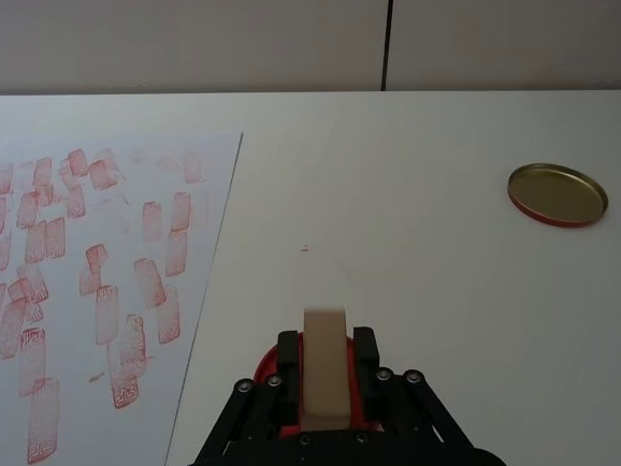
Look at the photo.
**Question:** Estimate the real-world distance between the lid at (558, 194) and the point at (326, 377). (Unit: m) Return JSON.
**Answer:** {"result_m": 0.242}

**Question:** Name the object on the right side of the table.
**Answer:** A round metal lid.

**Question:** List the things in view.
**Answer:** A black gripper holding a light wooden-looking block, a round red object beneath it, a gold and red lid, and a sheet of paper with red marks are on a white table.

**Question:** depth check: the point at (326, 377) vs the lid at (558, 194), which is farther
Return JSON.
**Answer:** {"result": "lid"}

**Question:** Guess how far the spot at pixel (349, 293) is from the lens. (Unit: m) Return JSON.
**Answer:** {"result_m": 0.260}

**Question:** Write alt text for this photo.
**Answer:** A black robotic gripper holds a tan block over a round red object on a white table, beside paper covered in red rectangular prints.

